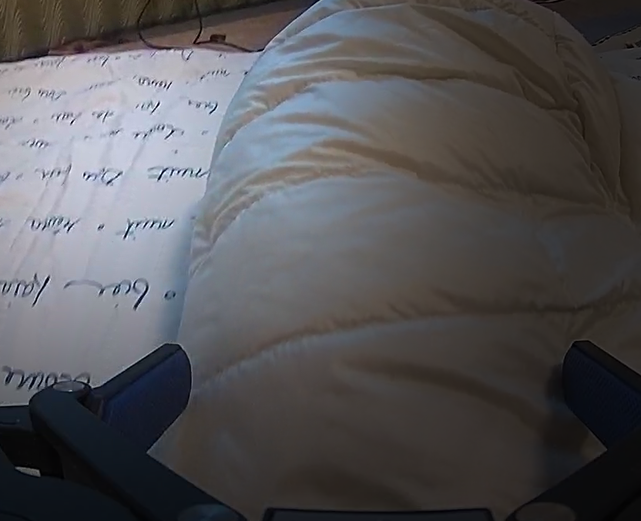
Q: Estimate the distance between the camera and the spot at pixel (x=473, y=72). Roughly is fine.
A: 211 mm
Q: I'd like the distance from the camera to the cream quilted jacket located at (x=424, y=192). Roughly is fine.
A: 170 mm
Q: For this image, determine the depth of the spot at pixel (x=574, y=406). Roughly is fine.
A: 121 mm
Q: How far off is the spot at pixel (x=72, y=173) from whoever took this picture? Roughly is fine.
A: 414 mm
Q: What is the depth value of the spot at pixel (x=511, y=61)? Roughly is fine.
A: 218 mm
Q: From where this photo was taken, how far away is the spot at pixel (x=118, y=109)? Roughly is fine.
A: 525 mm
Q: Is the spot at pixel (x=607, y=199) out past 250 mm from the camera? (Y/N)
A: N
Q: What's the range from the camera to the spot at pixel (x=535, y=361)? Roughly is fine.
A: 132 mm
